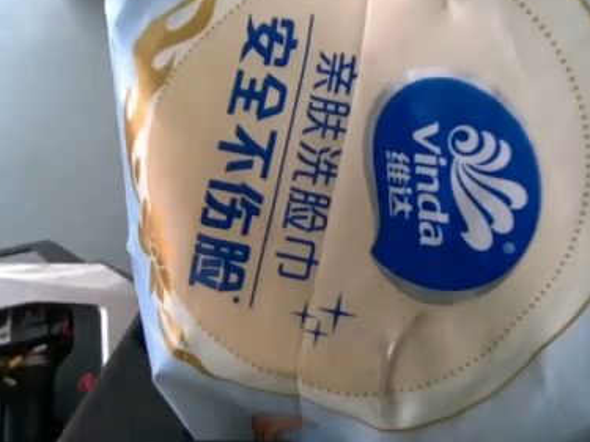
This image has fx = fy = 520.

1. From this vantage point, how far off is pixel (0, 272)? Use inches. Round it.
38 inches
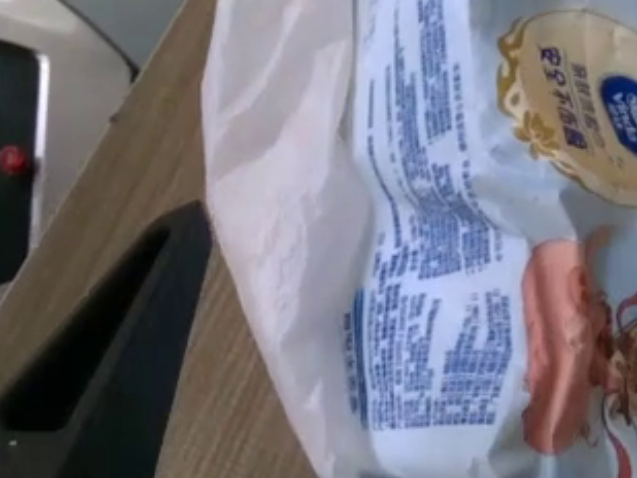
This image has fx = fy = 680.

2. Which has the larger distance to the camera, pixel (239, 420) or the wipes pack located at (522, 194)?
pixel (239, 420)
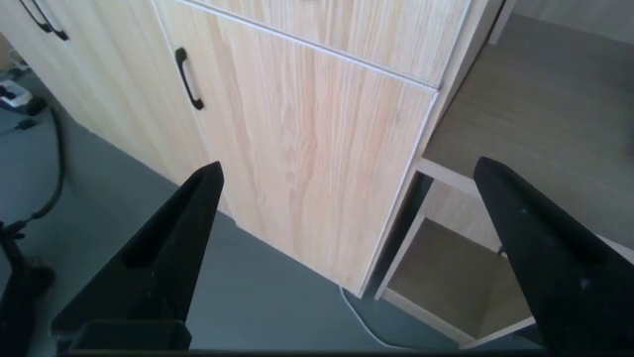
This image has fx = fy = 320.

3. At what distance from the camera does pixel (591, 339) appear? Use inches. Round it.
3 inches
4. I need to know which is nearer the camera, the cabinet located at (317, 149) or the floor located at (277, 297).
the cabinet
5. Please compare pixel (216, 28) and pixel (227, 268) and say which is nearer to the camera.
pixel (216, 28)
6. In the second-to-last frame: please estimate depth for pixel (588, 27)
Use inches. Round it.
6 inches
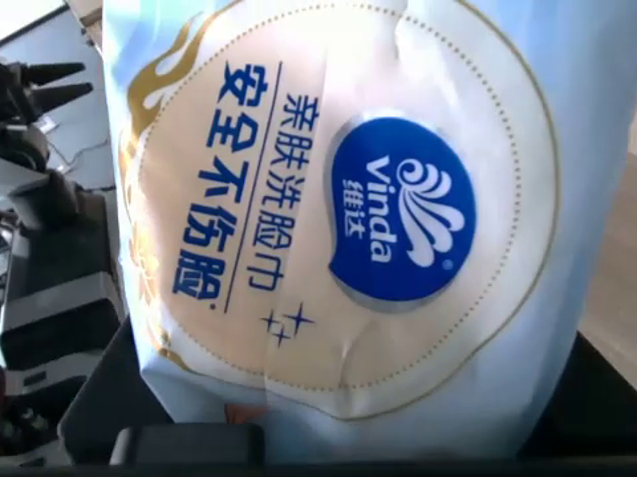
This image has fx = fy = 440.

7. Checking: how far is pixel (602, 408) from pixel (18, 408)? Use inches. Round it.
21 inches
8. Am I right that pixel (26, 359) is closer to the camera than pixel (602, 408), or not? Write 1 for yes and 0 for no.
0
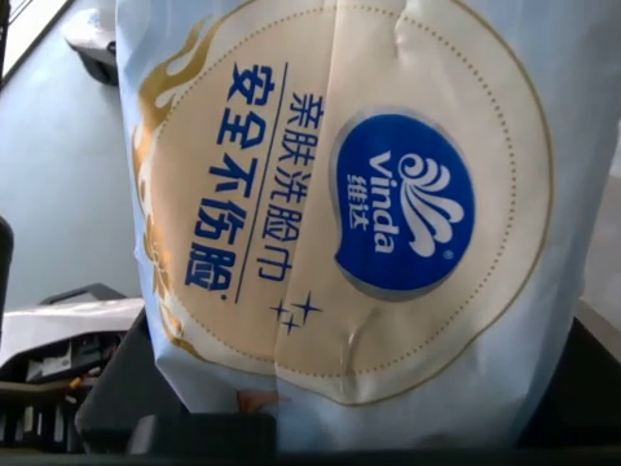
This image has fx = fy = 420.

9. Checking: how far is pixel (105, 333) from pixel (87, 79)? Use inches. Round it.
50 inches
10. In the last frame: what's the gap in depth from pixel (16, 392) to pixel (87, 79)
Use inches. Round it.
38 inches
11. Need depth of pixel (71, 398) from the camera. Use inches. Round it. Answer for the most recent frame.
33 inches
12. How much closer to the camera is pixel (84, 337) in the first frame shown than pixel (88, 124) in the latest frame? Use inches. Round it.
26 inches
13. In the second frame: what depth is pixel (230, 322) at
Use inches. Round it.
10 inches
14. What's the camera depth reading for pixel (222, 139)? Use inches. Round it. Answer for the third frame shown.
27 inches
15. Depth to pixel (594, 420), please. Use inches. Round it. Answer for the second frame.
6 inches
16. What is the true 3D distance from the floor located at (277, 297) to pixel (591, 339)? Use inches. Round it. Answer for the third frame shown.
40 inches
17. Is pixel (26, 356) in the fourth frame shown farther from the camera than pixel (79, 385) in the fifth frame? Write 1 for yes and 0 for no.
0
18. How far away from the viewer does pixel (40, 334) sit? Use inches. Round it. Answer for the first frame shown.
36 inches
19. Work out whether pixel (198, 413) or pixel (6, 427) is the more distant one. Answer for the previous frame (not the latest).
pixel (6, 427)
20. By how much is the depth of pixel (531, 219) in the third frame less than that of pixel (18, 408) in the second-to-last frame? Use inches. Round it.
13 inches
